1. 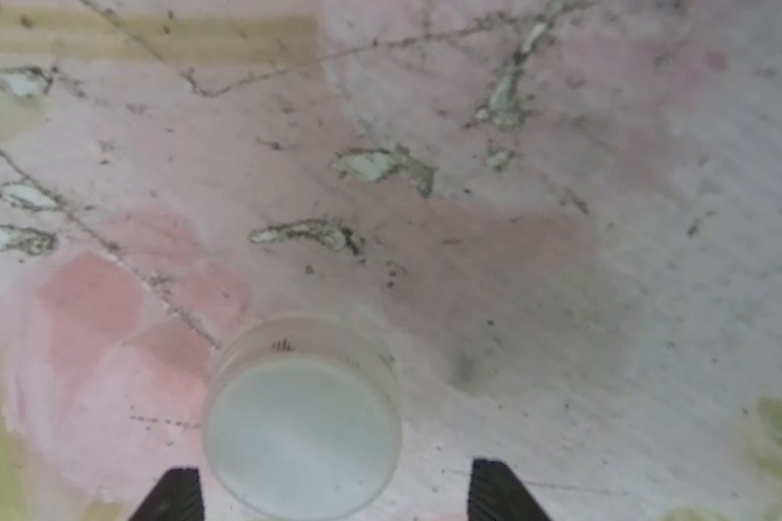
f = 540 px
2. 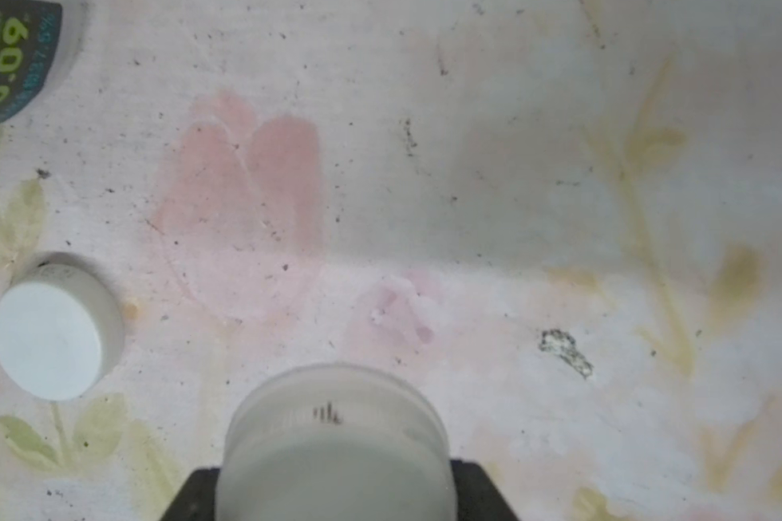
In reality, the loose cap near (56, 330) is 43 mm wide.
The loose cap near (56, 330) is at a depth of 169 mm.
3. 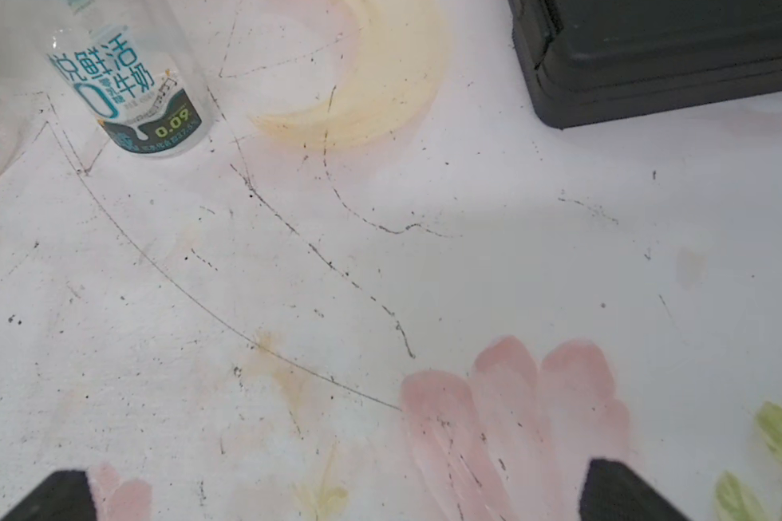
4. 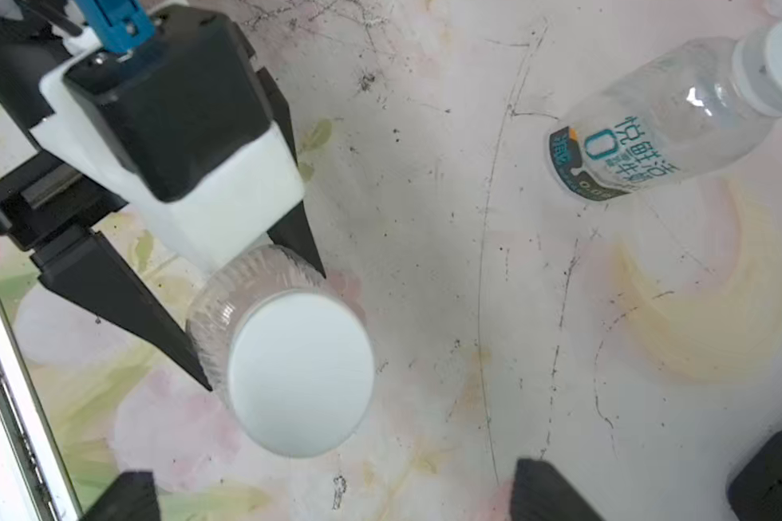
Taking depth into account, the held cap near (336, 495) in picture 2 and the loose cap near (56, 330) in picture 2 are 123 mm apart.
